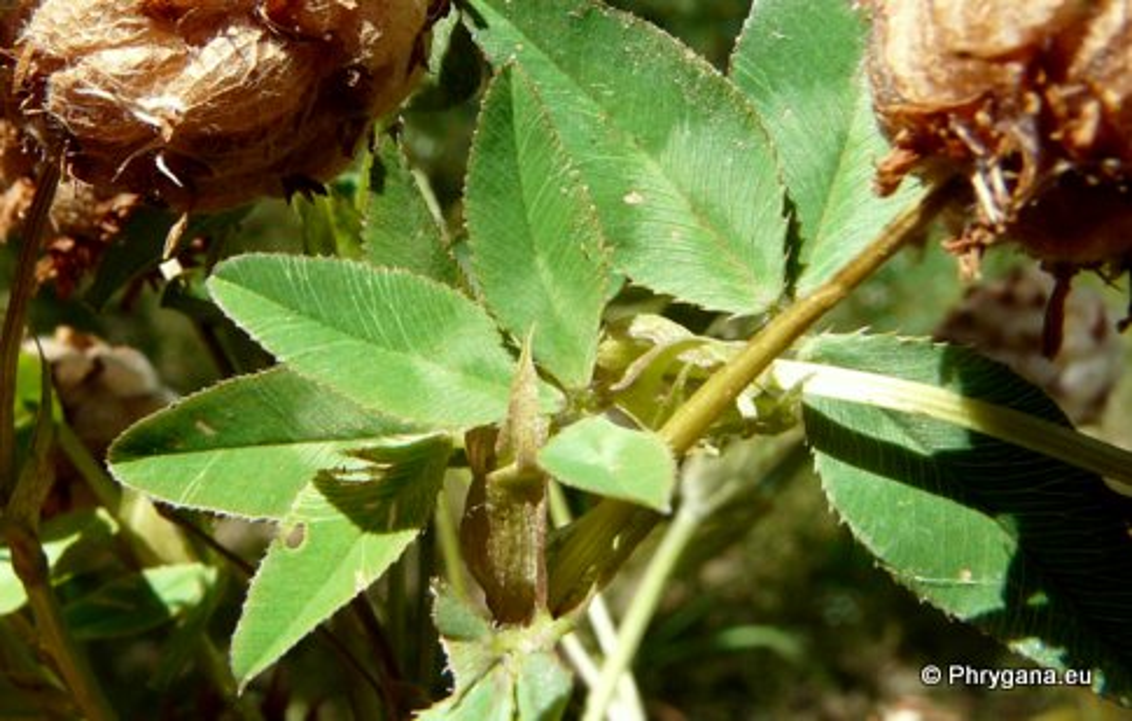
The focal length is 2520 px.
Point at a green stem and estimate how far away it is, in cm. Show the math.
Location: (713, 402)
Edges: (554, 612), (937, 187)
Span in pixels = sqrt((937 - 554)**2 + (612 - 187)**2) = 572 px
True span ~ 2.8 cm
Distance = focal length * true span / span in pixels = 2520 * 2.8 / 572 = 12.3 cm
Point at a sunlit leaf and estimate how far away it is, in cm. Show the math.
Location: (372, 334)
Edges: (215, 274), (507, 388)
Span in pixels = sqrt((507 - 215)**2 + (388 - 274)**2) = 313 px
True span ~ 1.6 cm
Distance = focal length * true span / span in pixels = 2520 * 1.6 / 313 = 12.9 cm
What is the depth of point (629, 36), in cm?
13.4
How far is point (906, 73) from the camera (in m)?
0.12
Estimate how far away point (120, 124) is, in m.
0.13
